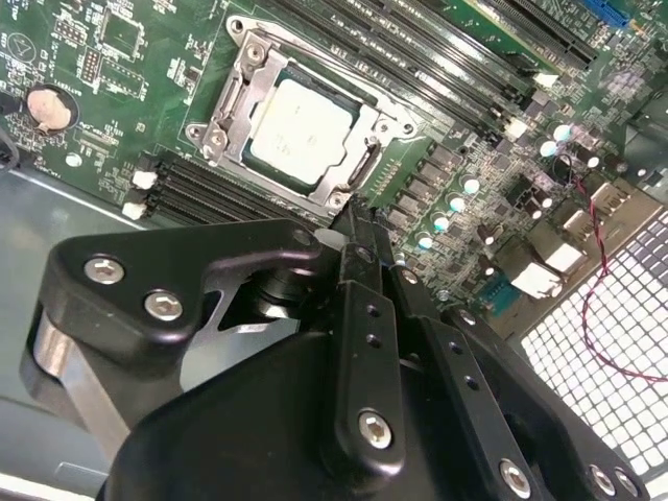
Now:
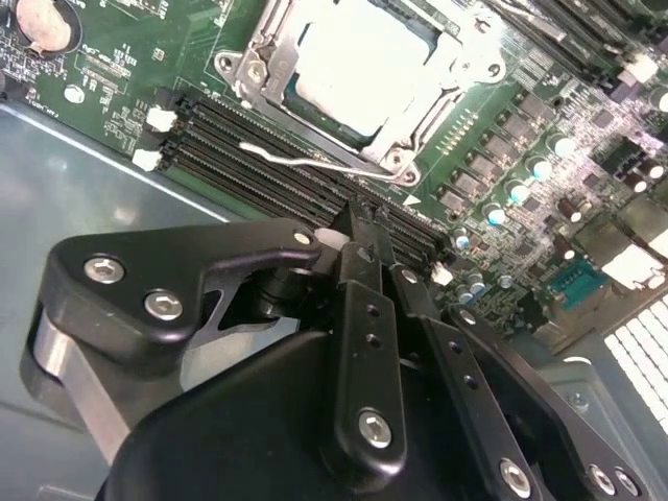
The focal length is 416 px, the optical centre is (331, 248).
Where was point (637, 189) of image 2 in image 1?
[534, 216]
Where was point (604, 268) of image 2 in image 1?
[513, 283]
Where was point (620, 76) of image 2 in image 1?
[502, 133]
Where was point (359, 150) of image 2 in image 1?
[306, 195]
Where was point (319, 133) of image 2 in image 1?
[273, 183]
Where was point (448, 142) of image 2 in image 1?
[379, 185]
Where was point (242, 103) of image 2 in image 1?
[209, 163]
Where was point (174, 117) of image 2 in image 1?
[155, 177]
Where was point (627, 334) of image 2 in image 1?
[536, 335]
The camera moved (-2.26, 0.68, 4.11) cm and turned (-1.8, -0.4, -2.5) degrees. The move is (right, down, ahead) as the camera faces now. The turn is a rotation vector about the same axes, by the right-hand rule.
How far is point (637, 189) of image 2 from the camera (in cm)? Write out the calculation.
Match in image 1: (534, 216)
Lens distortion: small
Without the rotation = (534, 216) rotated by (1.8, 0.4, 2.5) degrees = (540, 212)
Parallax in x = 540 - 637 = -97 px
Pixels from centre = 540 - 331 = 209 px
Depth = (focal length · move right - pixels from centre · move ahead) / parallax = (416 · (-2.26) - 209 · 4.11) / (-97) = (-940.16 - 858.99) / (-97) = -1799.15 / (-97) = 18.5 cm
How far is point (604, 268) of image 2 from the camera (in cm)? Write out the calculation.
Match in image 1: (513, 283)
Lens distortion: small
Without the rotation = (513, 283) rotated by (1.8, 0.4, 2.5) degrees = (515, 278)
Parallax in x = 515 - 604 = -89 px
Pixels from centre = 515 - 331 = 184 px
Depth = (focal length · move right - pixels from centre · move ahead) / parallax = (416 · (-2.26) - 184 · 4.11) / (-89) = (-940.16 - 756.24) / (-89) = -1696.4 / (-89) = 19.1 cm
